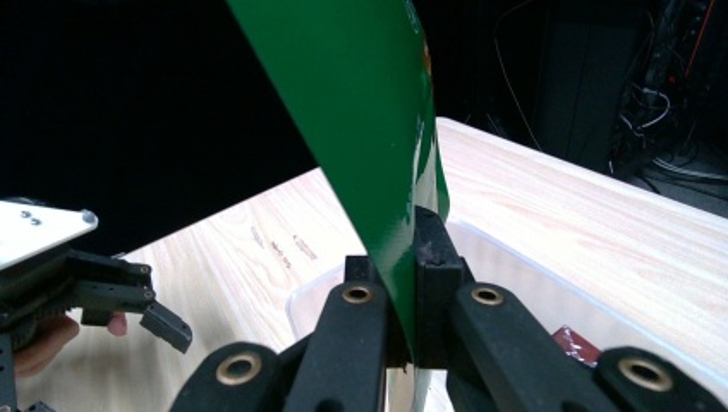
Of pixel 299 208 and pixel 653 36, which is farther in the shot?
pixel 653 36

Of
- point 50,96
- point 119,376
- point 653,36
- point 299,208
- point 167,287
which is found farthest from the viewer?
point 653,36

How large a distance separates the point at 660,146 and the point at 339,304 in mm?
1791

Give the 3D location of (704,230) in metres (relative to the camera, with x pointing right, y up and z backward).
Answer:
(0.302, -0.022, -0.328)

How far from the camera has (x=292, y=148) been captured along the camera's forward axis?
1.03 m

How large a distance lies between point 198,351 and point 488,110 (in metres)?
1.30

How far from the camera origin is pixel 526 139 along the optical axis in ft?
4.53

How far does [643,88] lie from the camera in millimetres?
1327

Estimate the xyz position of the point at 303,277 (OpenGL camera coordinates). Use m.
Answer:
(-0.059, -0.069, -0.362)

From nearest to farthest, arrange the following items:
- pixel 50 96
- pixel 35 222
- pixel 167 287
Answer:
pixel 35 222, pixel 167 287, pixel 50 96

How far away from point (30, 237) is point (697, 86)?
1.88m

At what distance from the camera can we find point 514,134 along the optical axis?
1.40 metres

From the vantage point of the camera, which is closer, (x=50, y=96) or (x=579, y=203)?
(x=579, y=203)

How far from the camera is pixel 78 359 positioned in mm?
326

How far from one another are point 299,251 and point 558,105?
116.9cm

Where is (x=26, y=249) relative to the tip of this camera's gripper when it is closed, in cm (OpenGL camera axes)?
(-19.5, -1.8, -9.2)

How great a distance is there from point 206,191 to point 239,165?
103 mm

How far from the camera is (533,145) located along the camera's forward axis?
4.497 ft

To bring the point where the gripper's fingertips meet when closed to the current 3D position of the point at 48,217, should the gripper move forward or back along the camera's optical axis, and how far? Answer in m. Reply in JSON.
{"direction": "forward", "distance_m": 0.102}

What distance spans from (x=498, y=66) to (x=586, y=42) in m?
0.28

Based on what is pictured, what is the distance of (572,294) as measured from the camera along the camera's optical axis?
0.19m

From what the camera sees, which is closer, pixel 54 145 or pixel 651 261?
pixel 651 261

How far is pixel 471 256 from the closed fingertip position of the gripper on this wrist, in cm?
15.4

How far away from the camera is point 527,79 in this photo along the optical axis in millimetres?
1265

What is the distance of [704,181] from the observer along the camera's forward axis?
53.45 inches

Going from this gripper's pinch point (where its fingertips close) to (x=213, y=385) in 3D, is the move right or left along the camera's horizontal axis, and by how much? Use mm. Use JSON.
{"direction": "left", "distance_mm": 29}

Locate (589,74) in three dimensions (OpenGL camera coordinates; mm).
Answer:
(684, 398, -1122)
